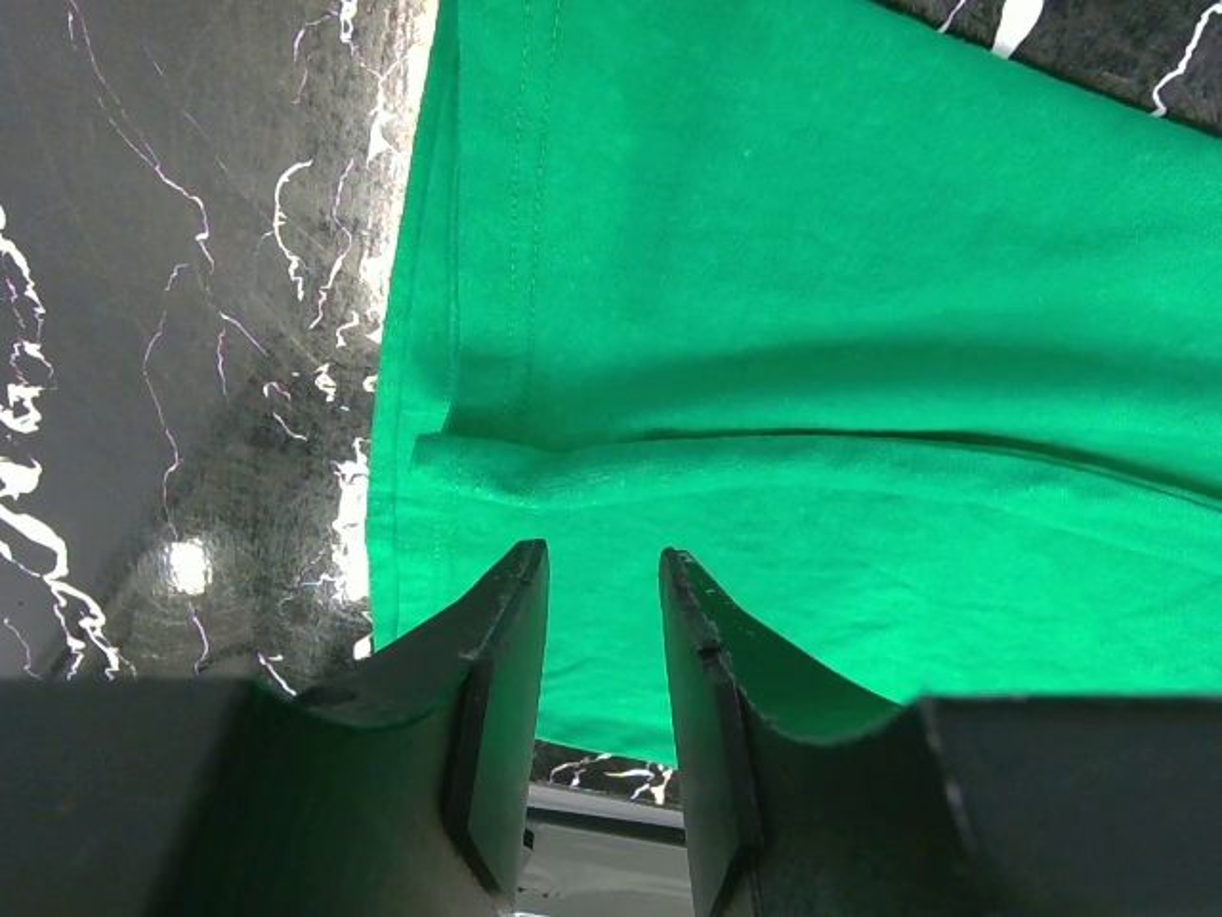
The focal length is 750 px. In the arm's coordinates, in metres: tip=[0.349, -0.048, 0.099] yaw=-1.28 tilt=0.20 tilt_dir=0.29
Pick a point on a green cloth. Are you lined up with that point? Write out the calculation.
Green cloth: pixel (816, 297)
Where the gripper would land: (608, 358)
Error right in the image ~ 0.056 m
Error up in the image ~ 0.020 m
Image right, in the arm's axes = (cos(yaw), sin(yaw)) = (cos(-1.28), sin(-1.28)) = (0.287, -0.958)
Image up, in the arm's axes = (-sin(yaw), cos(yaw)) = (0.958, 0.287)
Move = error right * image right + error up * image up = 0.056 * (0.287, -0.958) + 0.020 * (0.958, 0.287) = (0.035, -0.048) m
Goal = tip + move = (0.349, -0.048) + (0.035, -0.048) = (0.384, -0.096) m
Distance to move = sqrt(0.035**2 + (-0.048)**2) = 0.059 m
Lined up (within 0.02 m)? 0.059 >= 0.02, so no
